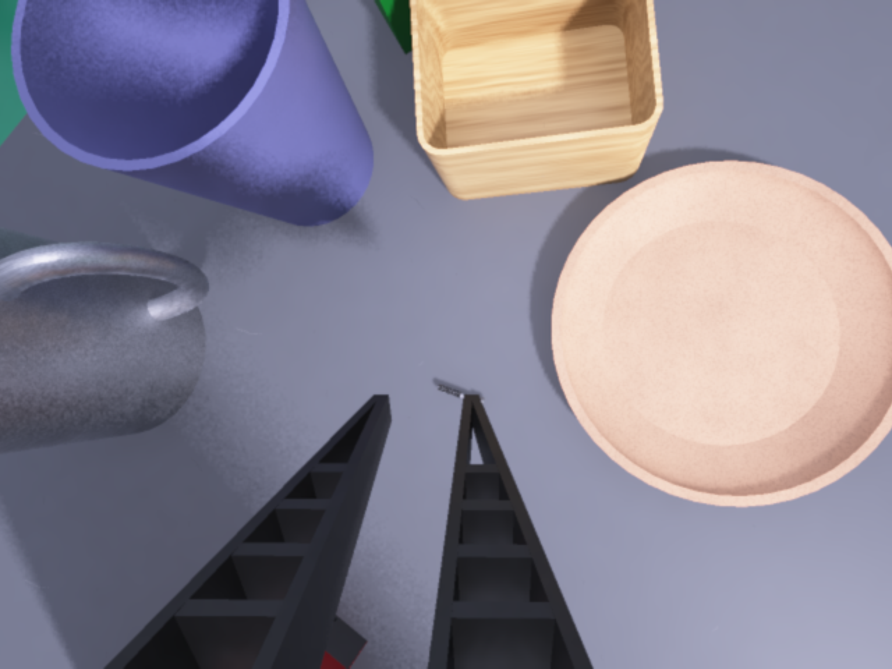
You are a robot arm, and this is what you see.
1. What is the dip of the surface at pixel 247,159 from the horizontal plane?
82 deg
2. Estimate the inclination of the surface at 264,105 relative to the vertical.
8 deg
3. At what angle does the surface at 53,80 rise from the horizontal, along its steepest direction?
82 deg
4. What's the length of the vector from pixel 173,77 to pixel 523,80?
141 mm
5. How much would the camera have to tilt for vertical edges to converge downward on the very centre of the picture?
14 deg
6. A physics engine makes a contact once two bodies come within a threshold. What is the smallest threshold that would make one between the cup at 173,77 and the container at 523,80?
27 mm
